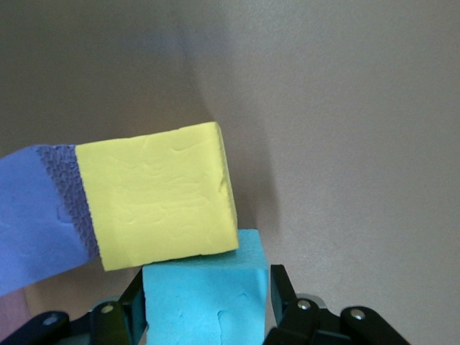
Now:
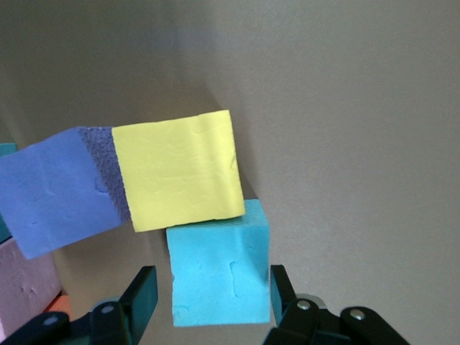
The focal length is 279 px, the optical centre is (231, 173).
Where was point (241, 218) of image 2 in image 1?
[234, 254]
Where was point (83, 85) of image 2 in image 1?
[58, 98]
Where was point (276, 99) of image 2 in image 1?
[276, 109]
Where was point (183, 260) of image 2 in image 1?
[163, 305]
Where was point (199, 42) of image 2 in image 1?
[187, 47]
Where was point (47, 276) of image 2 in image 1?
[15, 316]
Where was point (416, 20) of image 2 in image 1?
[436, 16]
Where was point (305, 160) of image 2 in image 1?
[311, 179]
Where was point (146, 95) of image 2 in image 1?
[128, 108]
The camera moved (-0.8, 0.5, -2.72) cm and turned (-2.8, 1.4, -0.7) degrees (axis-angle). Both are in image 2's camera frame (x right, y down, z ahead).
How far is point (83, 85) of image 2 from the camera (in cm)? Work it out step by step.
In image 1: (58, 98)
Lens distortion: small
Corrected for the turn = (58, 98) rotated by (2.8, -1.4, 0.7) degrees = (47, 80)
Disparity in x = 47 - 83 = -36 px
Pixels from centre = 47 - 231 = -184 px
Depth = (focal length * move right - pixels from centre * move ahead) / disparity = (279 * (-0.8) - (-184) * (-2.72)) / (-36) = (-223.2 - 500.48) / (-36) = -723.68 / (-36) = 20.1 cm
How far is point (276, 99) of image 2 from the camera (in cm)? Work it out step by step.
In image 1: (276, 109)
Lens distortion: small
Corrected for the turn = (276, 109) rotated by (2.8, -1.4, 0.7) degrees = (270, 95)
Disparity in x = 270 - 276 = -6 px, too small to triangulate
Depth by eye ~ 20.3 cm
